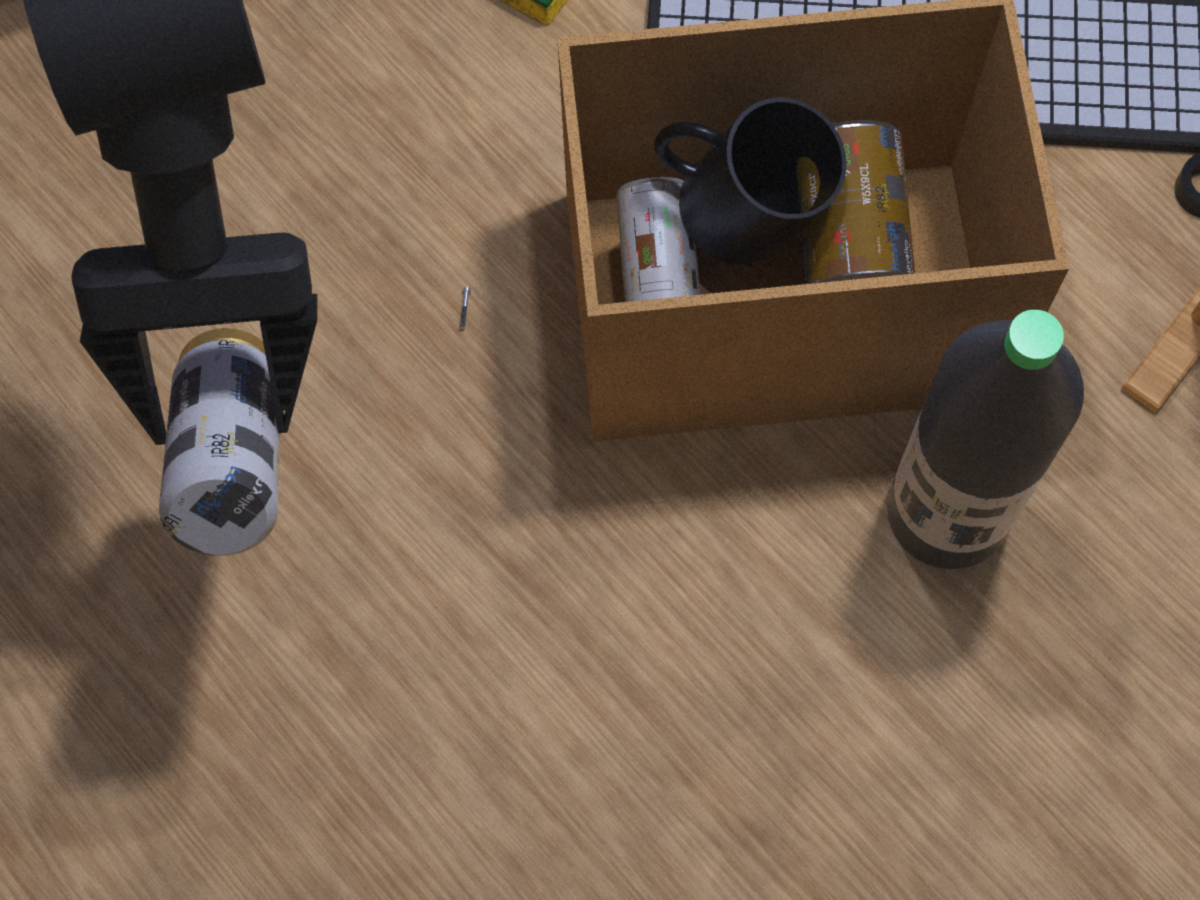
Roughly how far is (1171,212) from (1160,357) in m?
0.126

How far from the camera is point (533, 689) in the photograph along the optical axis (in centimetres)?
132.8

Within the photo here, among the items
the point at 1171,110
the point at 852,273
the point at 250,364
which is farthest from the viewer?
the point at 1171,110

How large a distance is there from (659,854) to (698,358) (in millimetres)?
333

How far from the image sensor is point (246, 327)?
1425 mm

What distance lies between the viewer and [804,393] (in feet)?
4.409

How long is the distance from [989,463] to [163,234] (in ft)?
1.639

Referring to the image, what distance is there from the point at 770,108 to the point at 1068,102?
12.48 inches

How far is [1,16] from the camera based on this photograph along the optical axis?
4.990ft

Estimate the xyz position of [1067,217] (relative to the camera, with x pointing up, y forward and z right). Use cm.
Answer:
(17.5, 144.8, 35.2)

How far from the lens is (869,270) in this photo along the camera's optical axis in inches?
50.33

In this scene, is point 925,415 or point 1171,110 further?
point 1171,110

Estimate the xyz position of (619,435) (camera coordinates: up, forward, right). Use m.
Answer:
(0.010, 1.384, 0.014)

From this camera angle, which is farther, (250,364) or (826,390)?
(826,390)

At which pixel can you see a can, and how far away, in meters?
[859, 209], 1.284 meters

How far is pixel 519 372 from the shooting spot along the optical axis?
141.0 centimetres

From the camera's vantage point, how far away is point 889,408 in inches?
54.69

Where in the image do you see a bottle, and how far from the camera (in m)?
[984, 439], 1.133 m

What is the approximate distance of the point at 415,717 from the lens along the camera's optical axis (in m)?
1.322
